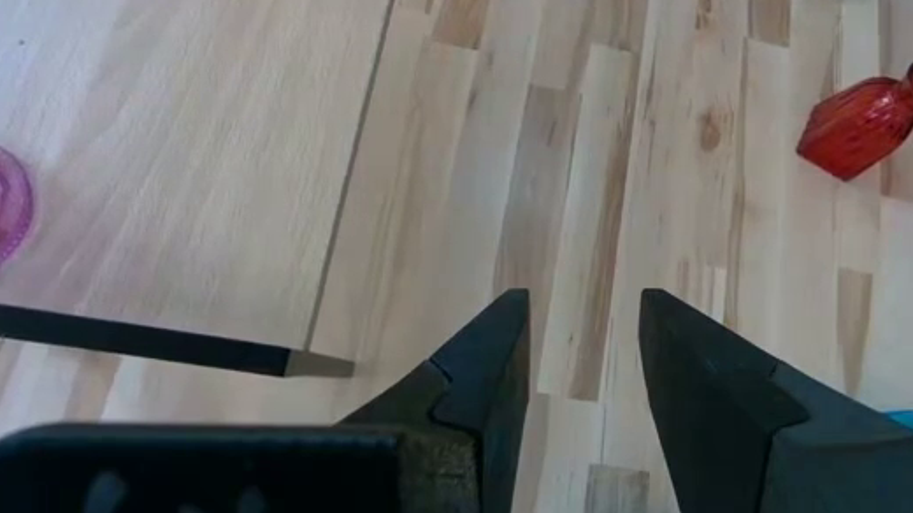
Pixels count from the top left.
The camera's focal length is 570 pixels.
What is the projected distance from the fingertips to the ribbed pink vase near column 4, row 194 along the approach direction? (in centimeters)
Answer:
11.6 cm
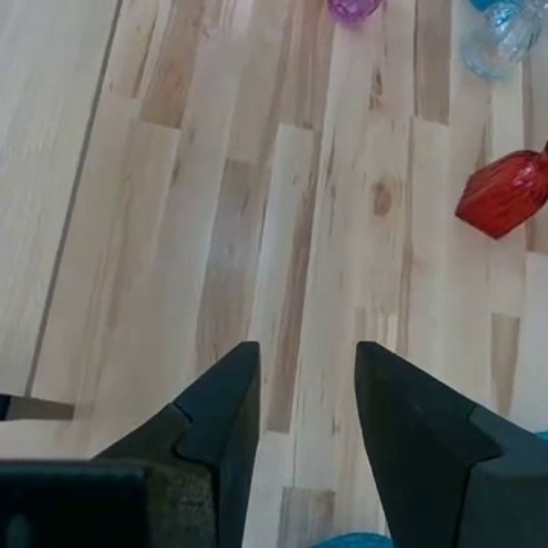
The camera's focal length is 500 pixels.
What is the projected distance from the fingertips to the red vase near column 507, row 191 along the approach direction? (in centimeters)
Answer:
34.3 cm
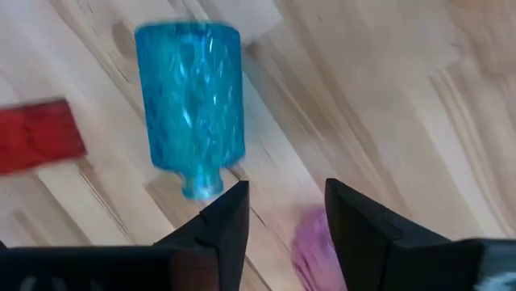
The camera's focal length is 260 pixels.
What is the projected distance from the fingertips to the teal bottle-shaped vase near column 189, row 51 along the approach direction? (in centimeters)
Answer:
4.8 cm
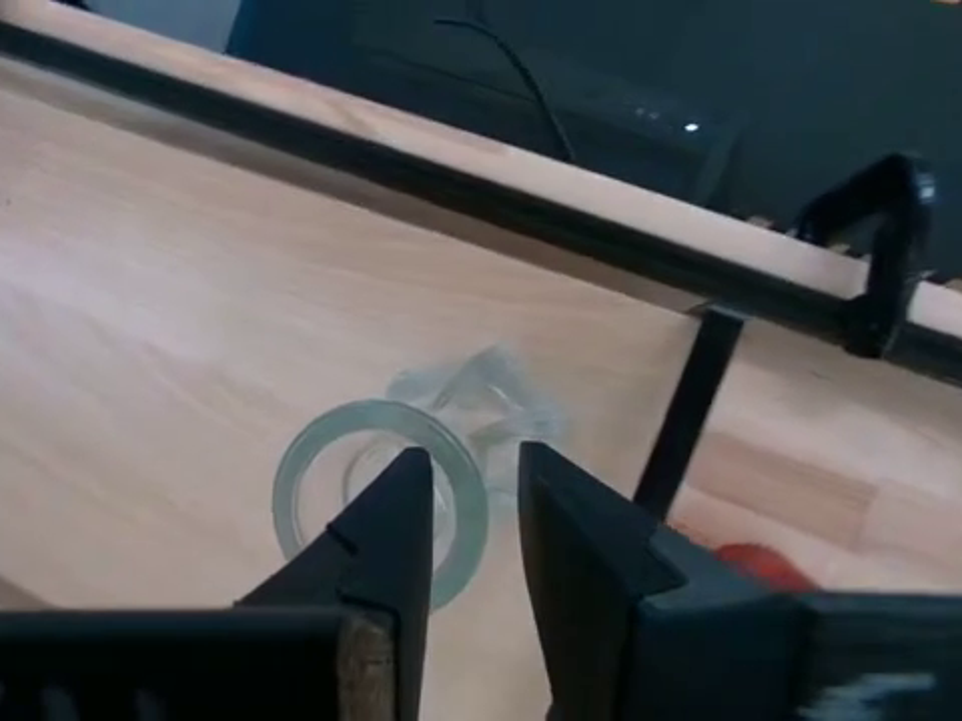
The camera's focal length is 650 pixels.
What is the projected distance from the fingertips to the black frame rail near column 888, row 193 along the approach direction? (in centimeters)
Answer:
22.4 cm
